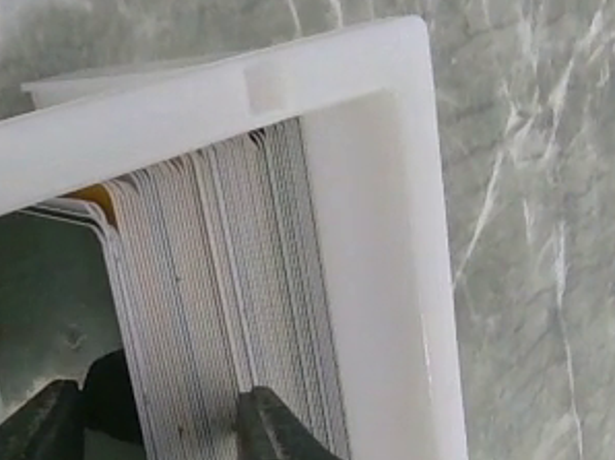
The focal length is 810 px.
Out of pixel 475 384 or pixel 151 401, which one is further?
pixel 475 384

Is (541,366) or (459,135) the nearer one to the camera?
(459,135)

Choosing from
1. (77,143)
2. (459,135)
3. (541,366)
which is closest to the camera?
(77,143)

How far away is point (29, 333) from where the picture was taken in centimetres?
15.6

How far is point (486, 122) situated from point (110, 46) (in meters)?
0.138

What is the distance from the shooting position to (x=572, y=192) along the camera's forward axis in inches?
12.43

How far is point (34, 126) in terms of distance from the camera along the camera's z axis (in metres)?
0.108

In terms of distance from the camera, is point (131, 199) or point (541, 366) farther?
point (541, 366)

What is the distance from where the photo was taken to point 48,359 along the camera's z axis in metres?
0.154

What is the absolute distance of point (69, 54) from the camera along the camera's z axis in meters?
0.180

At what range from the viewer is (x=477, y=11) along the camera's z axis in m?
0.269

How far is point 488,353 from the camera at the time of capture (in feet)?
0.969

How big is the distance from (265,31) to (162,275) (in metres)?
0.099

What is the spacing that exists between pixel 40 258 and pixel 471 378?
0.611 feet

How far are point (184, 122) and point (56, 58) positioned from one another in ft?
0.222

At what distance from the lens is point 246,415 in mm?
127

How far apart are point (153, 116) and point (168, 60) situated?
3.10 inches

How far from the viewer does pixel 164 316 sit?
0.452ft

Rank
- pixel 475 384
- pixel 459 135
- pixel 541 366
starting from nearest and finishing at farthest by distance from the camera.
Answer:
pixel 459 135, pixel 475 384, pixel 541 366

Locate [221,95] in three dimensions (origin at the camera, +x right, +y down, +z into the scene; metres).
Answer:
(-0.014, -0.021, 0.130)

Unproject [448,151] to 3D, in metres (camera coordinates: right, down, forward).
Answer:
(0.043, -0.024, 0.268)

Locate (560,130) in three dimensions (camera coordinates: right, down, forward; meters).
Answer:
(0.088, -0.034, 0.306)

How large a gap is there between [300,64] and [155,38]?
0.066m
